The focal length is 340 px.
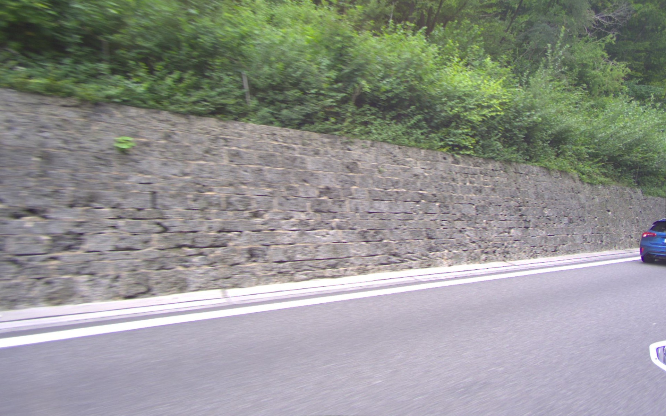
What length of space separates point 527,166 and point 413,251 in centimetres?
635

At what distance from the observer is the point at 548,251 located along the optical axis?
11320 mm

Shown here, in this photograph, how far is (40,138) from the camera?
5.13 metres

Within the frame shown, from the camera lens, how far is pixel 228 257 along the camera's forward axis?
6070 mm

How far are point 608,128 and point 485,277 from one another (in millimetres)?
12383

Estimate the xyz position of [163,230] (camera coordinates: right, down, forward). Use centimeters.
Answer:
(-289, 31, 573)

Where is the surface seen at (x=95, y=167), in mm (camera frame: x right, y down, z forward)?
(-3763, -649, 5354)

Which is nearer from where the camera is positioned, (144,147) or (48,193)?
(48,193)

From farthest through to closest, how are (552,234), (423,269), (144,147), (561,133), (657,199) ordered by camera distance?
(657,199), (561,133), (552,234), (423,269), (144,147)

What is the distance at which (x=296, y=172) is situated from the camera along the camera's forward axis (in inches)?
284

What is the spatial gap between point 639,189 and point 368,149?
16.7m

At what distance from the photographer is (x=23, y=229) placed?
15.7ft

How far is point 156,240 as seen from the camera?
5610 millimetres

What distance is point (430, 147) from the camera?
377 inches

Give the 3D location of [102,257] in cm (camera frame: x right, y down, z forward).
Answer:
(-351, 67, 514)

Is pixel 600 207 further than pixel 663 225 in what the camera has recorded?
Yes

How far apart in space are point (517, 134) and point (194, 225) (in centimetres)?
1042

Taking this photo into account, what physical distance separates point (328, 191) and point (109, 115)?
4179 millimetres

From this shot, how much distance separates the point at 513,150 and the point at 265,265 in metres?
9.69

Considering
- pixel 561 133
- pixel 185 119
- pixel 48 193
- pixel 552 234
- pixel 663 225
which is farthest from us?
pixel 561 133

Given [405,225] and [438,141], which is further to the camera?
[438,141]

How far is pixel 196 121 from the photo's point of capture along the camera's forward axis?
633 centimetres

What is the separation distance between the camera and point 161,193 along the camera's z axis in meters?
5.77
